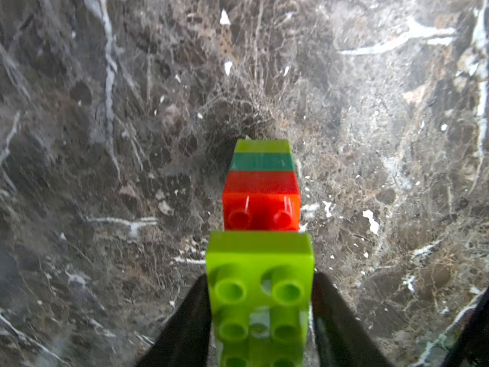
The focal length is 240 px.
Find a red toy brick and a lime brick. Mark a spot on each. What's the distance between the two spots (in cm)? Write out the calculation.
Red toy brick: pixel (261, 196), depth ≈ 10.2 cm
Lime brick: pixel (258, 265), depth ≈ 7.3 cm
Offset across the image ≈ 1.5 cm
Depth offset = 10.2 - 7.3 = 2.9 cm
Straight-line distance = √(offset across the image² + depth offset²) = √(1.5² + 2.9²) = 3.3 cm
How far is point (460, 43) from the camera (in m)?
0.152
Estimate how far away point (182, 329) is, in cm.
6.8
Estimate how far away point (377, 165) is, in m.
0.194
